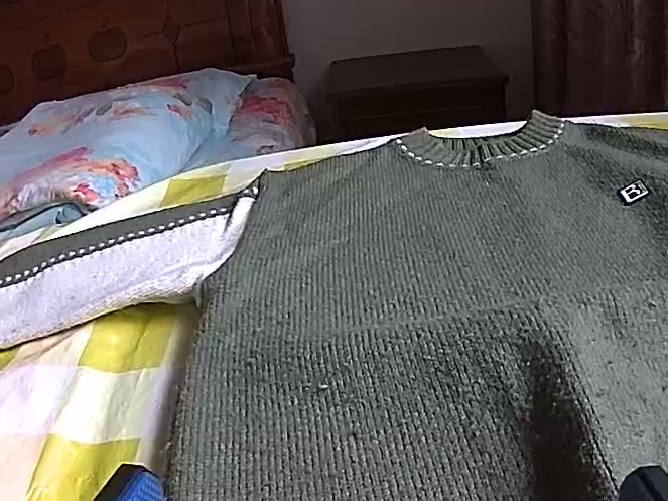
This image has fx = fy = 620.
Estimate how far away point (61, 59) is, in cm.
162.2
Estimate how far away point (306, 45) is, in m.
1.777
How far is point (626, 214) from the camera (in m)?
0.408
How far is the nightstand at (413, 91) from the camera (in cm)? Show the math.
True span ≈ 49.1 cm
Edge pixels: (320, 103), (506, 80)
Apparent span = √((506 - 320)² + (103 - 80)²) = 187 px
Depth = focal length × true span / apparent span = 620 × 49.1 / 187 = 162.8 cm
